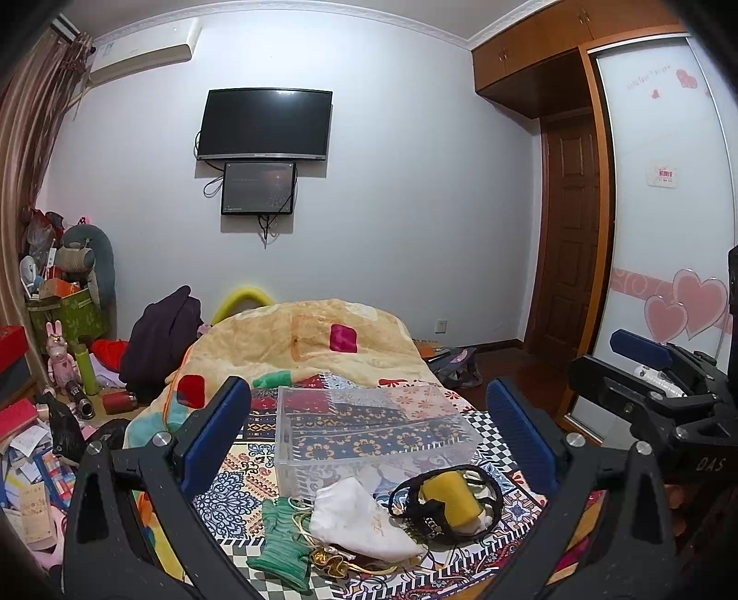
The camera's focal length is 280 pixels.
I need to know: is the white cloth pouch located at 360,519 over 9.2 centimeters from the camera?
Yes.
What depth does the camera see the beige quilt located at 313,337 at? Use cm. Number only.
80.1
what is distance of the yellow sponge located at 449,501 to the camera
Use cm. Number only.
21.9
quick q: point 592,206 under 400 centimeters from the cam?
Yes.
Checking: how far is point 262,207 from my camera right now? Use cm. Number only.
135.2
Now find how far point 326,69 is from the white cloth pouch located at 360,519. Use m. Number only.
1.949
